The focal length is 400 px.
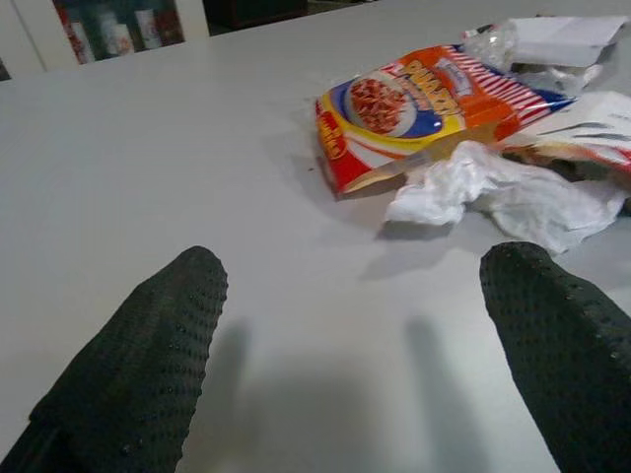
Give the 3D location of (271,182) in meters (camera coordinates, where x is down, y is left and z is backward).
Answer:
(-0.034, 0.030, -0.259)

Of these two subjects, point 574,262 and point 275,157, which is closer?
point 574,262

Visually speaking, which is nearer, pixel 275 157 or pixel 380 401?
pixel 380 401

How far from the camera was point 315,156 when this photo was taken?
28.2 centimetres

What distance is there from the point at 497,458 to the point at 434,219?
10.3cm

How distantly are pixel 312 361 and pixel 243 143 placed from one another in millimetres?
194

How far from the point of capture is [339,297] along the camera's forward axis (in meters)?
0.18

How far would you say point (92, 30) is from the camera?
837 millimetres

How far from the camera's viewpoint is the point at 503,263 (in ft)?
0.30

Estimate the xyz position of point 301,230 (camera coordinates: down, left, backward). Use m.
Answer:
(-0.003, 0.009, -0.220)

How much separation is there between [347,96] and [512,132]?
0.10 m

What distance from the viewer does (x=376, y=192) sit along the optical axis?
24.3cm

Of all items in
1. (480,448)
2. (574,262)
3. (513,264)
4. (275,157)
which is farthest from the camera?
(275,157)

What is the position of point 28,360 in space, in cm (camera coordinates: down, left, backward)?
(5.0, 11.7, -16.1)

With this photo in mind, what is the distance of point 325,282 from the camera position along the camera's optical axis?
0.19m

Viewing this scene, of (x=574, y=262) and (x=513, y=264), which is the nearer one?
(x=513, y=264)

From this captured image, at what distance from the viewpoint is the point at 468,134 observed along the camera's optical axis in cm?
21.3

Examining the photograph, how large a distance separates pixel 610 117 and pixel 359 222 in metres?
0.17

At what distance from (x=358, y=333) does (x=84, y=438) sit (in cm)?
12.3

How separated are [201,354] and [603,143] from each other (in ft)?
0.77

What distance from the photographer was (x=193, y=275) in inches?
3.28

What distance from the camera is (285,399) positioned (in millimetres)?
144

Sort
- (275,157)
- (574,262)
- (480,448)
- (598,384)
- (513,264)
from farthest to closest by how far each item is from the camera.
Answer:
(275,157)
(574,262)
(480,448)
(513,264)
(598,384)
